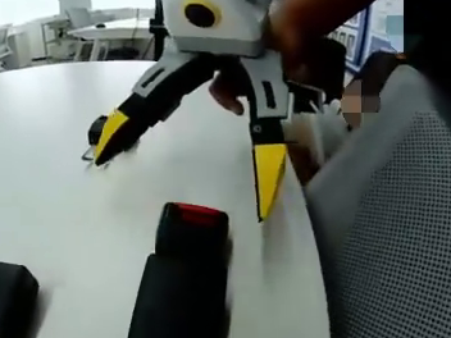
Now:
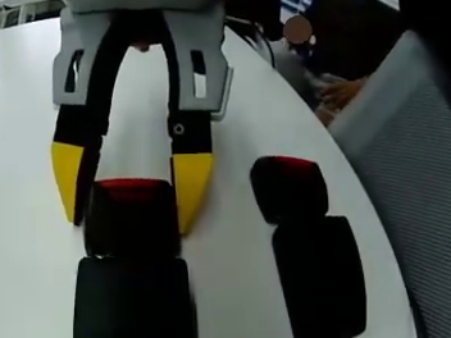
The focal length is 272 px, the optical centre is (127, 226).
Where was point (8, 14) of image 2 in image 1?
[83, 45]
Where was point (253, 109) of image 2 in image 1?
[218, 161]
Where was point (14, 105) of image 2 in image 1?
[27, 137]
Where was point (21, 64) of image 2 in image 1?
[51, 102]
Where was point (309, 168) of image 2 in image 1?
[212, 214]
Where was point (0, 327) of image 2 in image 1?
out of view
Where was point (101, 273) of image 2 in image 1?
moved
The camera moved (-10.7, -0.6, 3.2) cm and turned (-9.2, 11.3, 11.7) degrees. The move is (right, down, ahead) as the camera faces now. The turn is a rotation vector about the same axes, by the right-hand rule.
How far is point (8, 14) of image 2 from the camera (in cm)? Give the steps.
In image 1: (83, 45)
Lens distortion: too large to triangulate
Depth ≈ 165.4 cm
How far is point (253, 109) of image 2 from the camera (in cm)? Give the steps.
In image 1: (218, 161)
Lens distortion: too large to triangulate
Depth ≈ 24.3 cm
